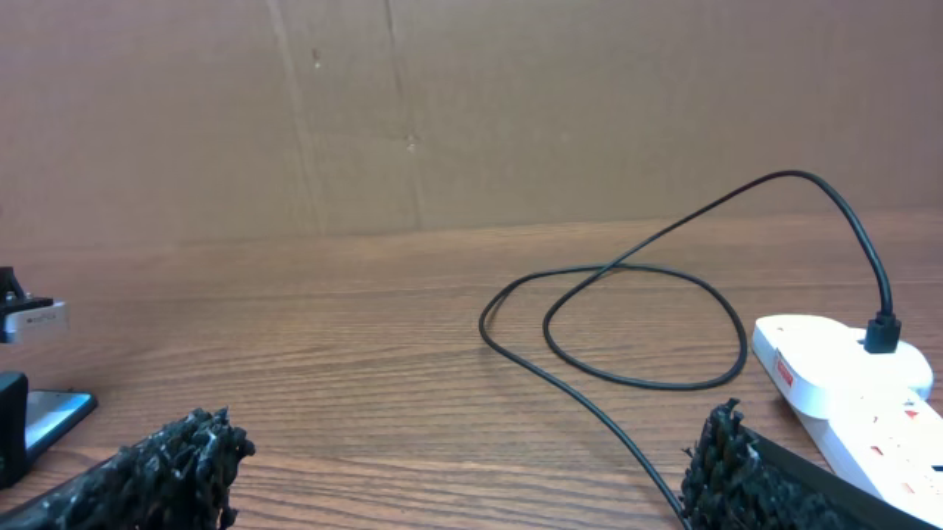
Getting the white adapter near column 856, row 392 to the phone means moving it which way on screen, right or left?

Left

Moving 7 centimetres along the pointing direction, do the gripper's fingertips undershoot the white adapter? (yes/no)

Yes

